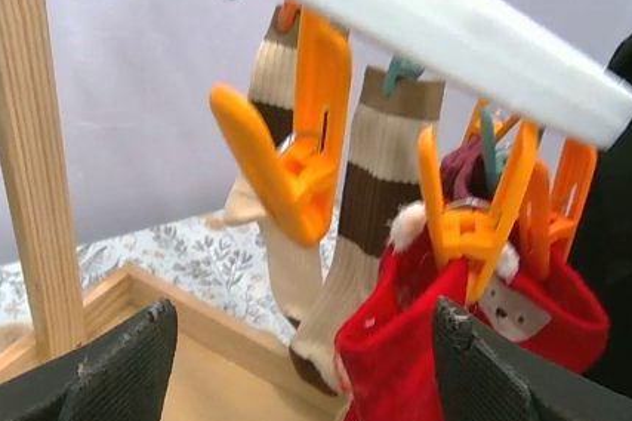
Would a depth camera at this viewpoint give the orange clip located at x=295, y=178 a lesser depth reading than the sock located at x=381, y=186?
yes
Answer true or false: in the wrist camera view, the gripper is to the left of the sock located at x=381, y=186.
true
If the gripper's shell got scuffed by the sock located at x=381, y=186, which side, left or right in the camera's view, would the scuff most likely be on?
right
With only the camera's flash as light, would the orange clip receive more flash light than the sock located at x=381, y=186?
yes
